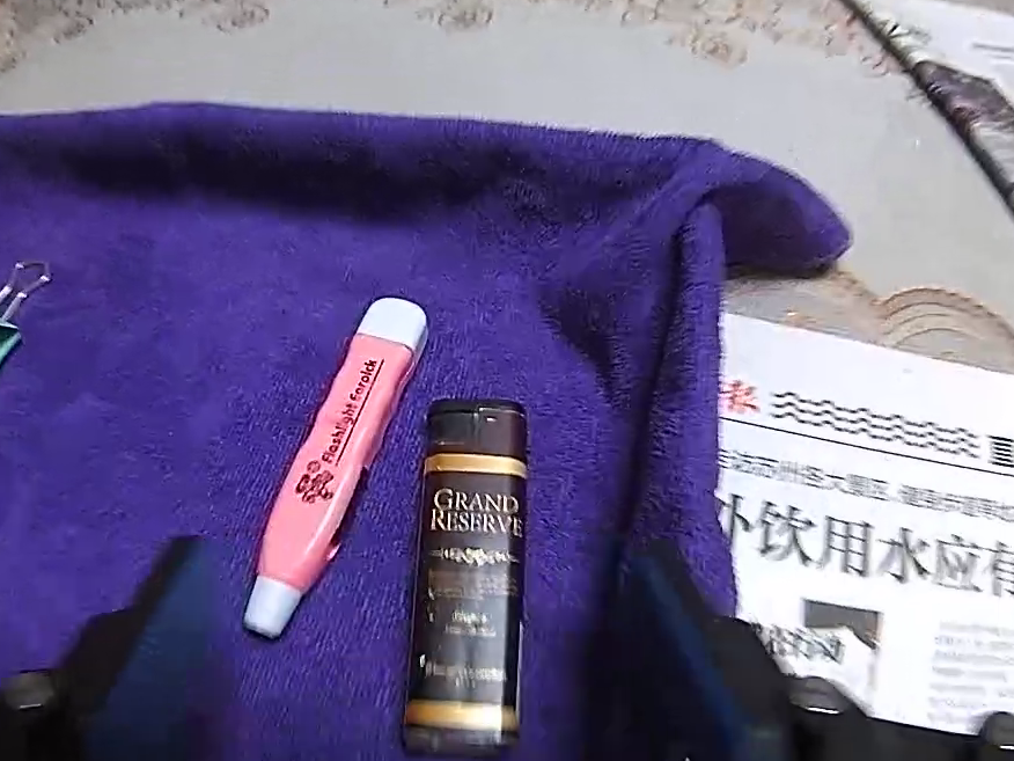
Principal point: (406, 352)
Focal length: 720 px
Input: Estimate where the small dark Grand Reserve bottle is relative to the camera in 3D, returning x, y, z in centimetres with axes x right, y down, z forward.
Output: (1.0, 4.2, 14.2)
